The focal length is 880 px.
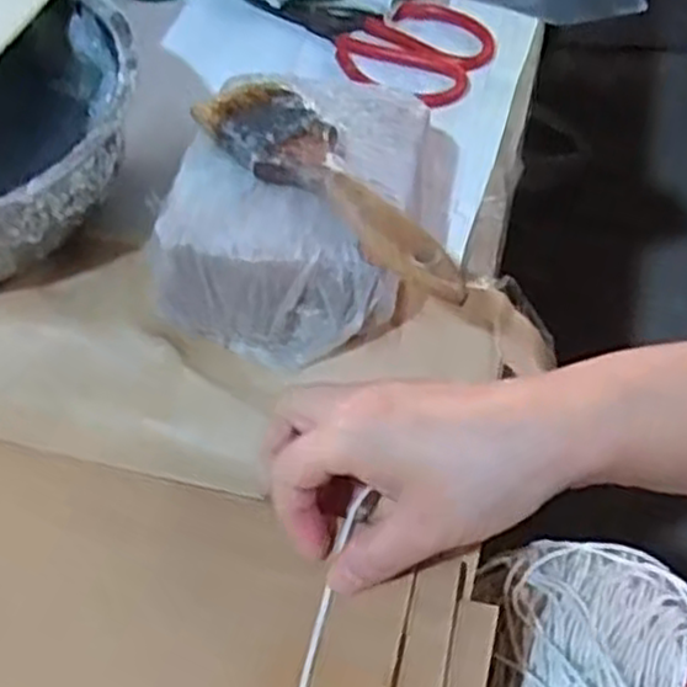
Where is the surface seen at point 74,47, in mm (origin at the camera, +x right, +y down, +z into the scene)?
(-153, -168, 521)

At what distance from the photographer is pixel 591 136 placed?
1547 millimetres

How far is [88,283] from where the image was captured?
0.470m

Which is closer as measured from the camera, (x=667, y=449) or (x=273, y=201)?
(x=667, y=449)

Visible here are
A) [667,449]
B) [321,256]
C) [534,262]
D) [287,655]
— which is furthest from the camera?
[534,262]

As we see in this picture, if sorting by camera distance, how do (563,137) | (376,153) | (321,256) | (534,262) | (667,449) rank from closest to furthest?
1. (667,449)
2. (321,256)
3. (376,153)
4. (534,262)
5. (563,137)

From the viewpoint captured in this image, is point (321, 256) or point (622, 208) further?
point (622, 208)

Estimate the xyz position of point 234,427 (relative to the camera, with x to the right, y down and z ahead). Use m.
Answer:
(-0.050, 0.039, 0.409)

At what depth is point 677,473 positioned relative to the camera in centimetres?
31.5

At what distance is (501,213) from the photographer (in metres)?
0.494

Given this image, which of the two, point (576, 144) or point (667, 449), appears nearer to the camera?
point (667, 449)

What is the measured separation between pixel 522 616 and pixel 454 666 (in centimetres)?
9.0

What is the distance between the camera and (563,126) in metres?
1.561

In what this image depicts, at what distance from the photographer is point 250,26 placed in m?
0.619

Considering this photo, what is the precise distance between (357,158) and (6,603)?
257 mm

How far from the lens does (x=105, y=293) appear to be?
0.462m

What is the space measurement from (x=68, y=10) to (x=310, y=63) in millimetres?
156

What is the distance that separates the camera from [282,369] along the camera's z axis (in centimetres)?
43.0

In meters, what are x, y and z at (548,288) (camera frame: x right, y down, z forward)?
(0.325, -0.086, 1.395)

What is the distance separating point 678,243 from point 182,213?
118.9 cm

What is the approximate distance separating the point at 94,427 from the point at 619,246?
3.805 ft

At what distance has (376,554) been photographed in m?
0.330

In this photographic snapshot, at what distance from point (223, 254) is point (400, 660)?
18.9 cm
